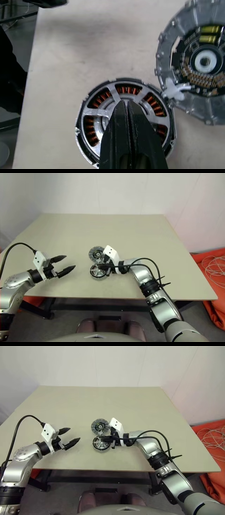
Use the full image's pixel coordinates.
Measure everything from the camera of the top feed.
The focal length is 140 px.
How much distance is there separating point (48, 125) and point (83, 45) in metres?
0.14

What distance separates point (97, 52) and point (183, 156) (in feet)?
0.55

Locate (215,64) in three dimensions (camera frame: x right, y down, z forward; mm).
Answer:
(73, -13, 95)

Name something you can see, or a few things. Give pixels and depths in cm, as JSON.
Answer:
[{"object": "flat black-rimmed spoked rotor", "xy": [116, 95], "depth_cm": 13.2}]

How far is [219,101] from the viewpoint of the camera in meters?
0.09

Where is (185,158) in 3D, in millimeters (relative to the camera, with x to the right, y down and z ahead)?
(66, 65, 120)

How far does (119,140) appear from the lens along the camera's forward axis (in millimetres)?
64

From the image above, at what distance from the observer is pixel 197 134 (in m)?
0.13

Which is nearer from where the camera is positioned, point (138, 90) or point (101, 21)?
point (138, 90)

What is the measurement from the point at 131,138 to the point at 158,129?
0.199ft

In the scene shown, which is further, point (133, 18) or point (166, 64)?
point (133, 18)

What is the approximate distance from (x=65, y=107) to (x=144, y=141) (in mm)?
119

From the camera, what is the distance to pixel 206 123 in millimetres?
100

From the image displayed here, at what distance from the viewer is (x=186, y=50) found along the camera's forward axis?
111mm

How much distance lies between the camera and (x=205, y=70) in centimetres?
10.1

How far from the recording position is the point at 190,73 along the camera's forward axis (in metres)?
0.11

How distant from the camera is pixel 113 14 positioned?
0.28m

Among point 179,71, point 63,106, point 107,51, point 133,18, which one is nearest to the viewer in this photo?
point 179,71
